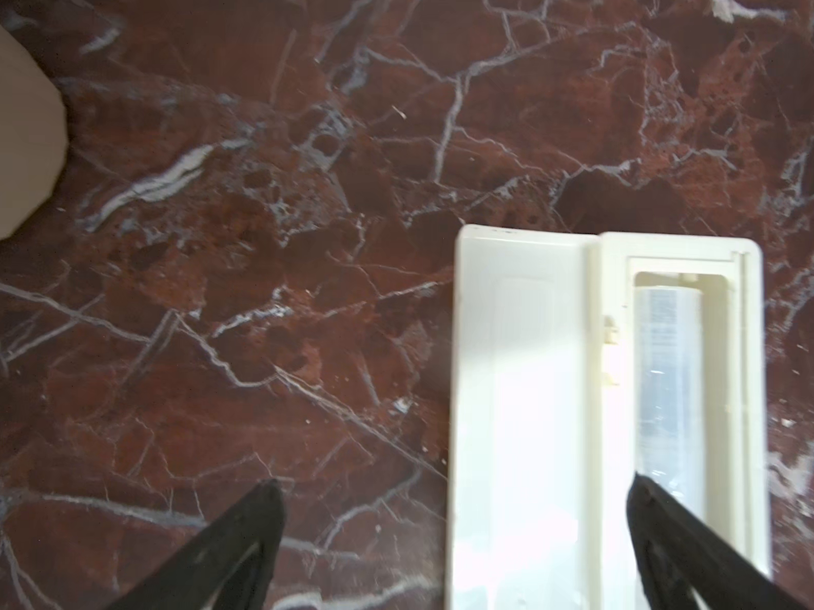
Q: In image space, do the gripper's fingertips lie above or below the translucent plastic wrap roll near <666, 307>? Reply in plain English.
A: The gripper's fingertips appear below the translucent plastic wrap roll near <666, 307> in the picture.
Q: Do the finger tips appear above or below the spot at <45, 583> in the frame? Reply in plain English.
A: The finger tips appear above the spot at <45, 583> in the frame.
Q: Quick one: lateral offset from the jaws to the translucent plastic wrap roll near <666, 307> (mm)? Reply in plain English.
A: The side offset from the fingertips to the translucent plastic wrap roll near <666, 307> works out to 116 millimetres right.
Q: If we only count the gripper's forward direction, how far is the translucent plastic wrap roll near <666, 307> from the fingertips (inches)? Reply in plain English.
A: Looking down the gripper's axis, the fingertips are behind the translucent plastic wrap roll near <666, 307> by 4.1 inches.
